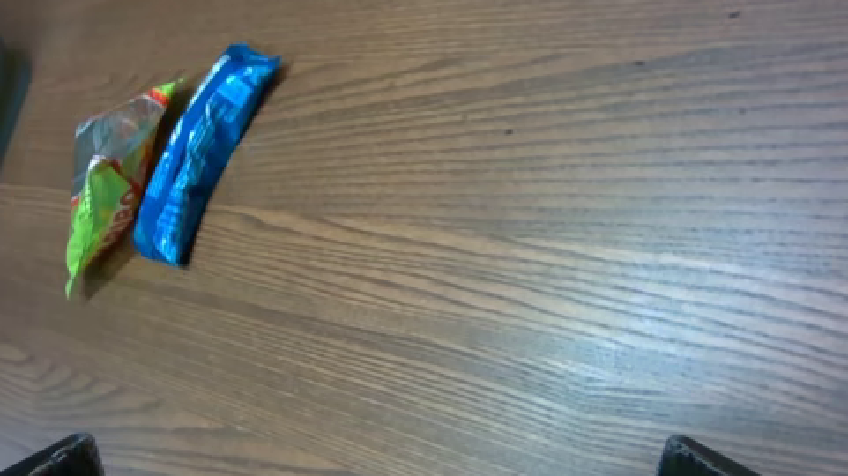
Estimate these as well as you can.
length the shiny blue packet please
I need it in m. 0.187
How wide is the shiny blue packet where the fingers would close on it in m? 0.048
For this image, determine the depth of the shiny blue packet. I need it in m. 0.451
